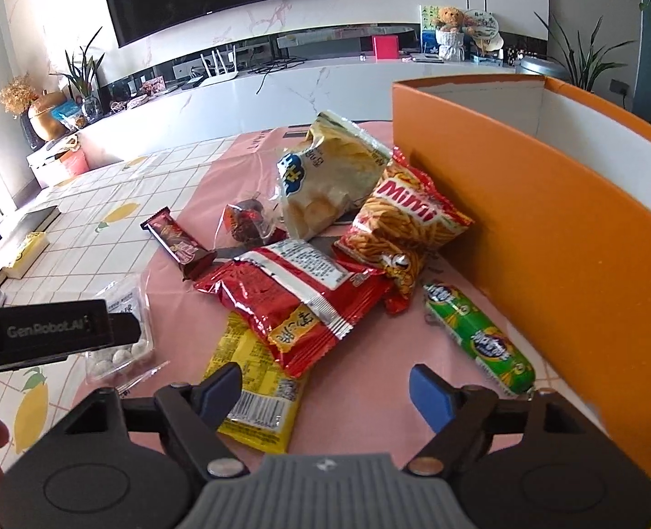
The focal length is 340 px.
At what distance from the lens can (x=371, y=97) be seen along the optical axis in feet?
4.992

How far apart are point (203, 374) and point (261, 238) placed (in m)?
0.131

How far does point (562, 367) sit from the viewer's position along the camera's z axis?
0.537ft

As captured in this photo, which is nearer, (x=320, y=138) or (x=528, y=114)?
(x=320, y=138)

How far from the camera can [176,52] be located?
1.586 metres

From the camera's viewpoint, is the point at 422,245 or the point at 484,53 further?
the point at 484,53

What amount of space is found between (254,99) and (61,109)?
137.3 cm

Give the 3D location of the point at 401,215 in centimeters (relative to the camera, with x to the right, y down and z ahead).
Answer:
(4.7, -3.1, 20.8)

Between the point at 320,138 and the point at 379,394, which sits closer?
the point at 379,394

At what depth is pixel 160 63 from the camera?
1636mm

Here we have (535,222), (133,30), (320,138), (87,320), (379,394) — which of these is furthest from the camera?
(133,30)

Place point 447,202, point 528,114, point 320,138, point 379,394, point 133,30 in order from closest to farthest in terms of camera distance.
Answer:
point 379,394 < point 447,202 < point 320,138 < point 528,114 < point 133,30

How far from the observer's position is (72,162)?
1.650m

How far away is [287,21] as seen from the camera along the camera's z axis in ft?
4.849

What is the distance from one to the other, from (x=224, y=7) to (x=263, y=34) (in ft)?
0.919

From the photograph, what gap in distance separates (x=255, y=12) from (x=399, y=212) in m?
1.857

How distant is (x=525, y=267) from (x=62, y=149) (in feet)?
7.665

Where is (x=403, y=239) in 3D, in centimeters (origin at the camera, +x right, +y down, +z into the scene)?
(5.0, -1.6, 21.6)

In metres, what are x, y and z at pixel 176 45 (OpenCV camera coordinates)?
(-0.861, -1.296, 1.556)

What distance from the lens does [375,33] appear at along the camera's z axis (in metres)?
1.530

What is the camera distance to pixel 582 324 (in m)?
0.143

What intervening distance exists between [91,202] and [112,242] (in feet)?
0.540

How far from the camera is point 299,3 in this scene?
140.2 centimetres
